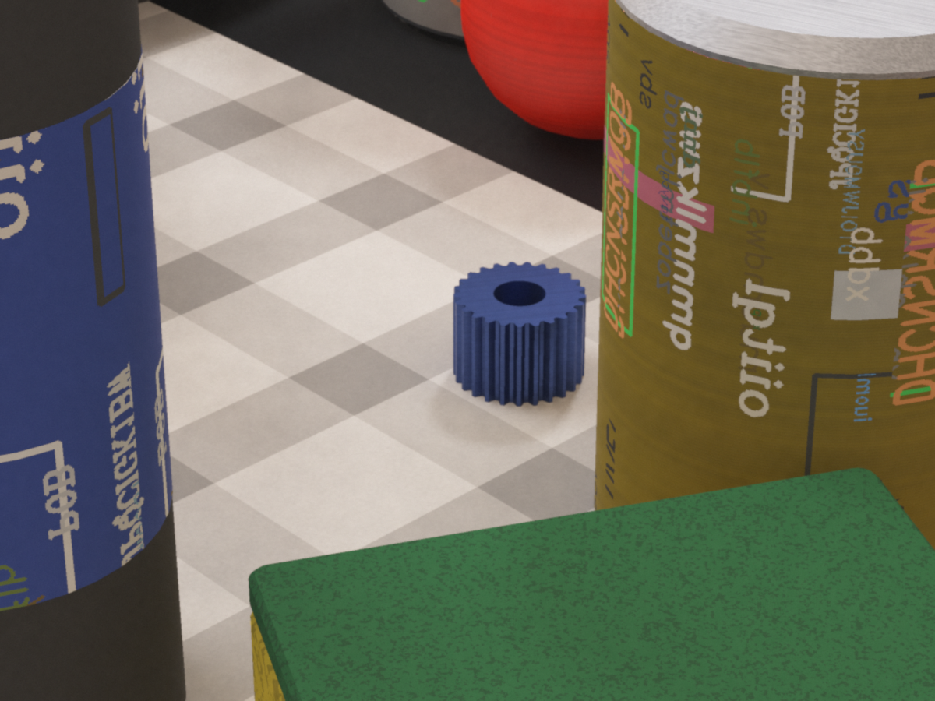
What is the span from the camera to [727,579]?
0.39 meters

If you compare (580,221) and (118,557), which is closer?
(118,557)

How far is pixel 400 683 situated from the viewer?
367 mm

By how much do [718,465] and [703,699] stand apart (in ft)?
0.23

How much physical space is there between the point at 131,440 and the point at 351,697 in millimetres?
53

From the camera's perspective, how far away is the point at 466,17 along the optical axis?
1.960 feet

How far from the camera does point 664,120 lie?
407 millimetres

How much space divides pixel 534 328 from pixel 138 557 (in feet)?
0.41

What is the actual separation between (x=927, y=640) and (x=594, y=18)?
0.23 m

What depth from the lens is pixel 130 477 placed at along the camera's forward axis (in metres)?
0.39

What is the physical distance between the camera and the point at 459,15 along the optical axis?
0.65 metres

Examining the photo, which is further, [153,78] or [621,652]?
[153,78]

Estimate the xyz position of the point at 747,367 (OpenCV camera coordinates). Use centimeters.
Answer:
(4.5, 0.3, 41.7)

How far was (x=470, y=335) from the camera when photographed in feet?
1.67

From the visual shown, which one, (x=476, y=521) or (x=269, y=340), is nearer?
(x=476, y=521)

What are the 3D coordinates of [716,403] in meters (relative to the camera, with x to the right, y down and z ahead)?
(0.040, 0.008, 0.423)

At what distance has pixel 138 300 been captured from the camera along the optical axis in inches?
14.95
